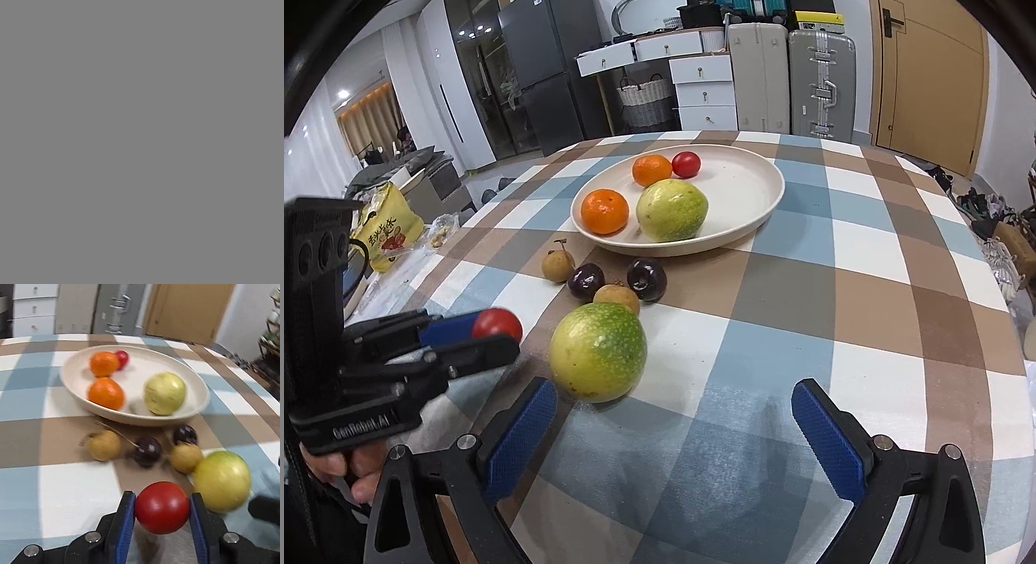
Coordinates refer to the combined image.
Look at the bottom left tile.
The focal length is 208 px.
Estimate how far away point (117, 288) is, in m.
1.374
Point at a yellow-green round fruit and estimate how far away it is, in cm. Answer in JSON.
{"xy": [221, 481], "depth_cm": 15.4}
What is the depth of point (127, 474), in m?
0.185
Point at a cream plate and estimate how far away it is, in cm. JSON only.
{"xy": [197, 381], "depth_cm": 30.3}
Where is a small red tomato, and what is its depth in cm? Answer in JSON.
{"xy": [162, 507], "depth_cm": 10.6}
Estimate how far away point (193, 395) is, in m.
0.300
